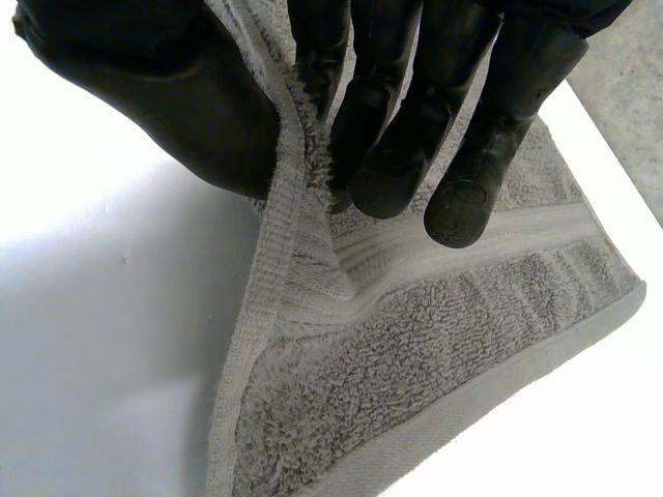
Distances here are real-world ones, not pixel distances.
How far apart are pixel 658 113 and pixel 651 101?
1.8cm

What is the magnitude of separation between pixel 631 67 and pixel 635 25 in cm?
5.1

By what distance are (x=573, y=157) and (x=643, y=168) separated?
14.3 centimetres

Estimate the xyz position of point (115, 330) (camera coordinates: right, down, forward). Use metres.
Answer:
(-0.076, 0.031, 0.146)

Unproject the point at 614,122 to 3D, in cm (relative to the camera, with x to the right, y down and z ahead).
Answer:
(39.5, -16.9, 55.7)

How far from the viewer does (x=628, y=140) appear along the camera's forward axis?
0.549 meters

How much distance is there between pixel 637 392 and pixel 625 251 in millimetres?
179

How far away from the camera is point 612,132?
560 millimetres

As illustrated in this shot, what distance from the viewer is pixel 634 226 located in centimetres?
48.7

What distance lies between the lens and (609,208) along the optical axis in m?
0.473

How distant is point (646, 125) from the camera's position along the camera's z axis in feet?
1.747

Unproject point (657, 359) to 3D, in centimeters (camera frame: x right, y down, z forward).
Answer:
(29.7, 10.3, 36.4)

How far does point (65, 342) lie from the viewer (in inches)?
5.44

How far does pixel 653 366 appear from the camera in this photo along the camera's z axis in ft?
1.165

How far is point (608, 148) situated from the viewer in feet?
1.830

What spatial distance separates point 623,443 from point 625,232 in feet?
0.891

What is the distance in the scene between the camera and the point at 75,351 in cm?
13.9
